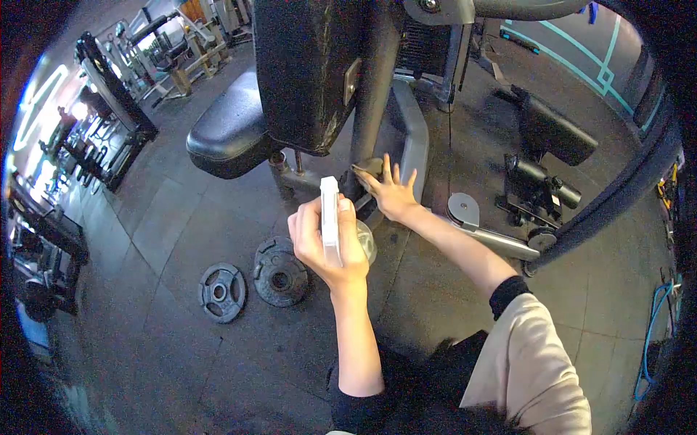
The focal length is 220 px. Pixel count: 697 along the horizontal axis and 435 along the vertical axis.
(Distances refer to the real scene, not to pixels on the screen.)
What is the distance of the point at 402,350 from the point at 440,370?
165 mm

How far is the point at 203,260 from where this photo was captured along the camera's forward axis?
785mm

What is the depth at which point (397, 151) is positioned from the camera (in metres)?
0.873

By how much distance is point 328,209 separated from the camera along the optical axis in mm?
219

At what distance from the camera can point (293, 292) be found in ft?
2.171

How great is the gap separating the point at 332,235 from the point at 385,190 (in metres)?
0.266

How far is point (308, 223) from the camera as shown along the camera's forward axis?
227 millimetres

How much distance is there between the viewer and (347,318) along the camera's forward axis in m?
0.242

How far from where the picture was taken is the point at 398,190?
0.441 meters

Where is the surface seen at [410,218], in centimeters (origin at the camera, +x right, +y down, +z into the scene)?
(11.3, -0.7, 39.9)

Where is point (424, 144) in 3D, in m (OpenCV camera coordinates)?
(0.310, -0.317, 0.843)

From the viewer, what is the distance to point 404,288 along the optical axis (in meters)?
0.708

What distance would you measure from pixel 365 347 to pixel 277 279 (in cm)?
48.3

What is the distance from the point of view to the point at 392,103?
96.1 cm

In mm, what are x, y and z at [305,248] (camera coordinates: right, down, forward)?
(-43, 27, 222)
